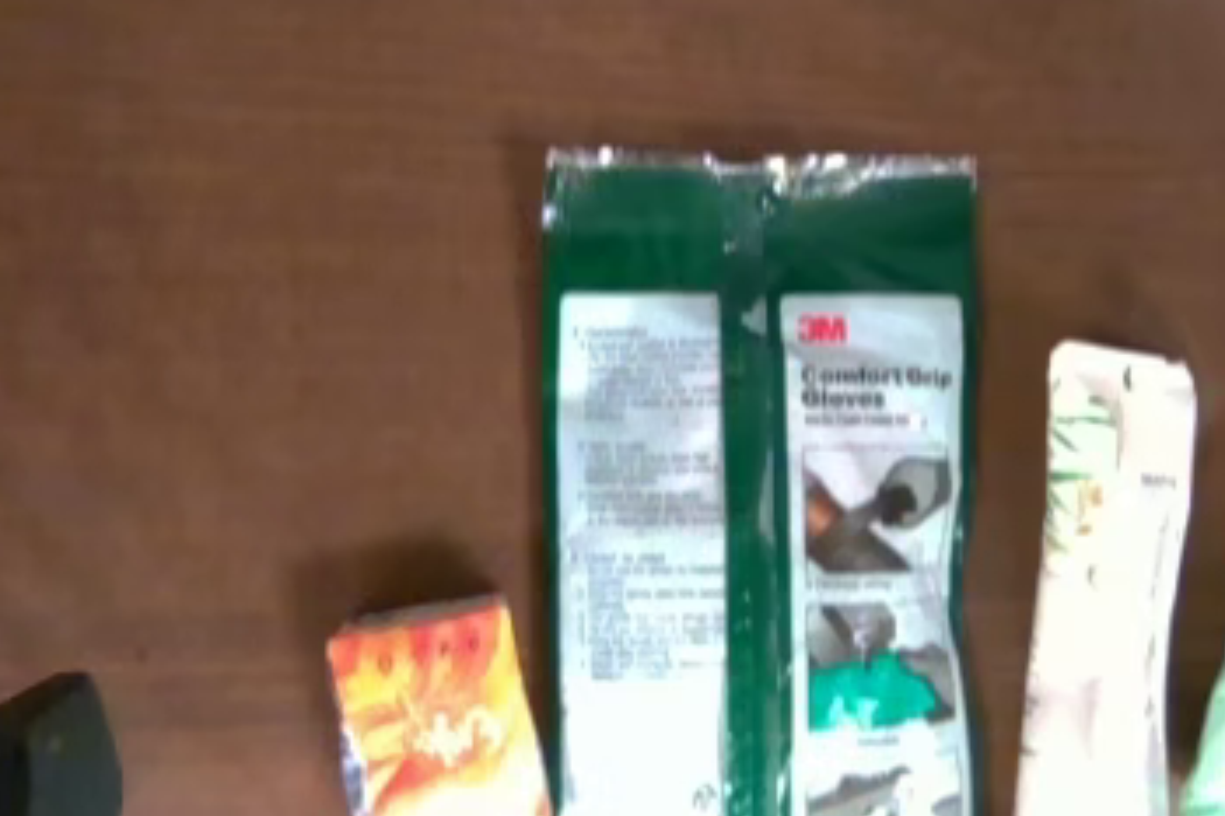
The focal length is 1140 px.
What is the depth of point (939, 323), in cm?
36.9
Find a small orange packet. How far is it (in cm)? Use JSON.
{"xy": [446, 779], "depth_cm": 32.7}
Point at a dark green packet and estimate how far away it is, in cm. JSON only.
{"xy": [757, 285], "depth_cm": 36.4}
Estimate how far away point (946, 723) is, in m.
0.353
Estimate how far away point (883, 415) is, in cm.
35.8
